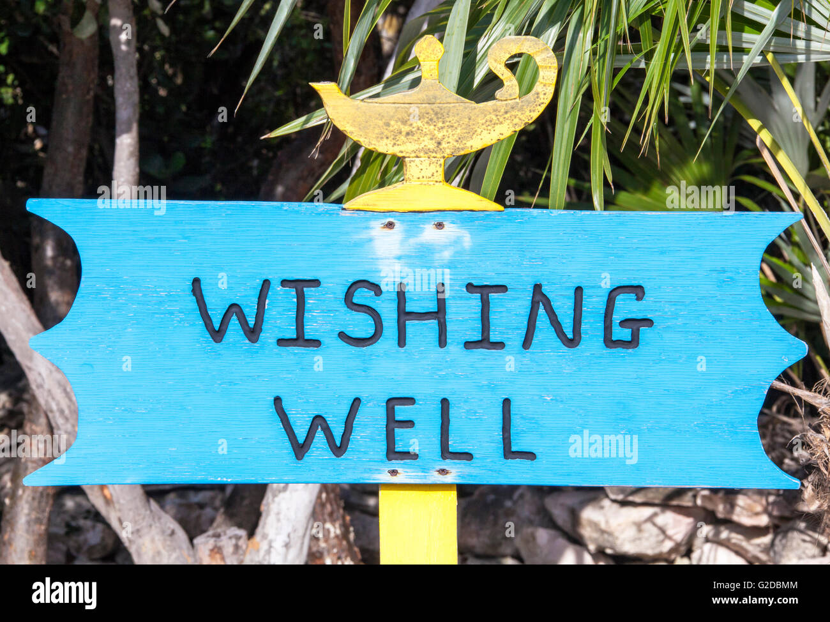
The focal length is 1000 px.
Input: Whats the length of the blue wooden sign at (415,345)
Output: about 78.4 cm
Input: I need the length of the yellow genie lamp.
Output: about 25.6 cm
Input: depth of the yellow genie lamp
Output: about 101.6 cm
